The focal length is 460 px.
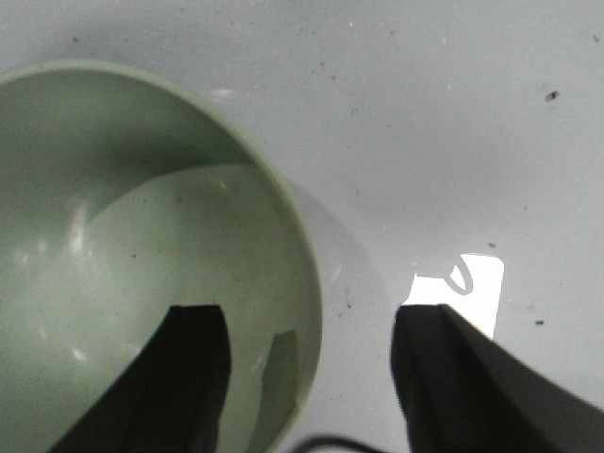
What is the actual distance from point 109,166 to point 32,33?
0.065 meters

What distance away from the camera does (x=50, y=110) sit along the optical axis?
6.12 inches

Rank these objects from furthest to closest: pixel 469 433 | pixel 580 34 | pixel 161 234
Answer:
pixel 161 234
pixel 580 34
pixel 469 433

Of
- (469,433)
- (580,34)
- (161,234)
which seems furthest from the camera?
(161,234)

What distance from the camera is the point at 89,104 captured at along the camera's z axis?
15.7cm

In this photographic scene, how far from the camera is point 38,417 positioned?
190 mm

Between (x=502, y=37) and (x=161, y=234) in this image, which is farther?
(x=161, y=234)

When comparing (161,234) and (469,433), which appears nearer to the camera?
(469,433)

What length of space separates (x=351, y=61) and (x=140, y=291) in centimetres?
12.9

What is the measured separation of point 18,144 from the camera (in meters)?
0.163

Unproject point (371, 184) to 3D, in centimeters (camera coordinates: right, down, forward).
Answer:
(2.8, -1.2, 18.2)

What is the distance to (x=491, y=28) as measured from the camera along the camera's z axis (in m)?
0.168

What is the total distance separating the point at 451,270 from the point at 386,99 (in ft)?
0.234

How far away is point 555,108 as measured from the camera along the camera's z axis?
0.170 meters

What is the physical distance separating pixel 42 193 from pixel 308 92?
0.111 metres

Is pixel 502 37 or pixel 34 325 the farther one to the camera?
pixel 34 325

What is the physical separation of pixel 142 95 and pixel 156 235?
62mm

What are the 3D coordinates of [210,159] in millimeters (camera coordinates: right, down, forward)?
(-34, -22, 182)

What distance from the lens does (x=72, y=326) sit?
20.1cm

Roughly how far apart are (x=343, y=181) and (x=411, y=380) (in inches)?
3.91

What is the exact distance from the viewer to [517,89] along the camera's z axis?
17.0 centimetres

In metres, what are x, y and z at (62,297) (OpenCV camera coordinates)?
(-0.100, 0.035, 0.199)

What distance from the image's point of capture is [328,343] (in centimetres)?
19.6
